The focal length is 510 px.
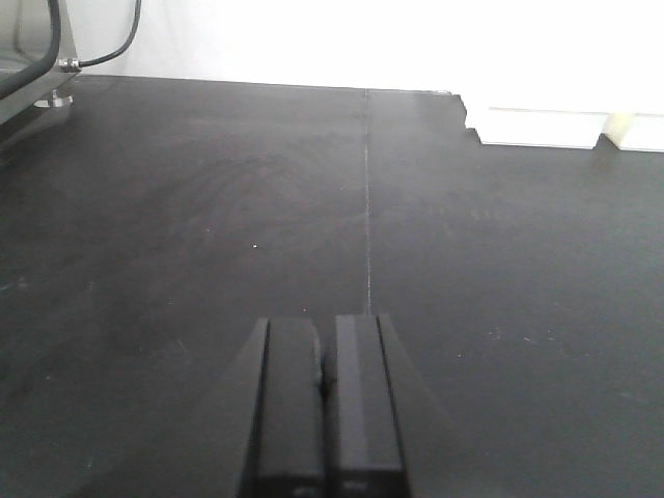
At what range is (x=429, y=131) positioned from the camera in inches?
24.87

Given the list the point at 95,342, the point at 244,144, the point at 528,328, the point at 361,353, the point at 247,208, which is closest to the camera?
the point at 361,353

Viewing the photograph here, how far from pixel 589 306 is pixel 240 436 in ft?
1.167

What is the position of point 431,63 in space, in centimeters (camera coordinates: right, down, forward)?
(16.3, -24.2, 76.7)

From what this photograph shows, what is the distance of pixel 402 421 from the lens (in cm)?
7.8

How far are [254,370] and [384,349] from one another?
2.5 centimetres

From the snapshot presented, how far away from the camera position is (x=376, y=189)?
0.502m

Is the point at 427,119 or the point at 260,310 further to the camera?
the point at 427,119

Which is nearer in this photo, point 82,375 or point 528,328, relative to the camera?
point 82,375

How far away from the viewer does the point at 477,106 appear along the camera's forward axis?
23.63 inches

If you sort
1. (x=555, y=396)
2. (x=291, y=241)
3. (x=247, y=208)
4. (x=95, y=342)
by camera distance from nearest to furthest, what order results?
(x=555, y=396), (x=95, y=342), (x=291, y=241), (x=247, y=208)

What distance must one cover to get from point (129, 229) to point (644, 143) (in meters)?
0.561

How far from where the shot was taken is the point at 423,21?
73.8cm

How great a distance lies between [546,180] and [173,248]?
0.374 m

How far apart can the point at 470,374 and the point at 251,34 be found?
0.622 metres

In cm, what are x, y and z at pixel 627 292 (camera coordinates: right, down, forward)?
(22.5, 4.8, 38.2)

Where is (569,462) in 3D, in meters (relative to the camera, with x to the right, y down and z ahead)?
(0.125, 0.120, 0.263)

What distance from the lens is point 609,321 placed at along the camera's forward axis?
13.92 inches

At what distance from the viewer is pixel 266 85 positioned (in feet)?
2.503

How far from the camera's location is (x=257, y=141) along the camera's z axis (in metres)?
0.591

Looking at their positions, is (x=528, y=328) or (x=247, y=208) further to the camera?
(x=247, y=208)

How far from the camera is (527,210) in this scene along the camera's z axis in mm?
477

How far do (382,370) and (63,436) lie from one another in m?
0.238
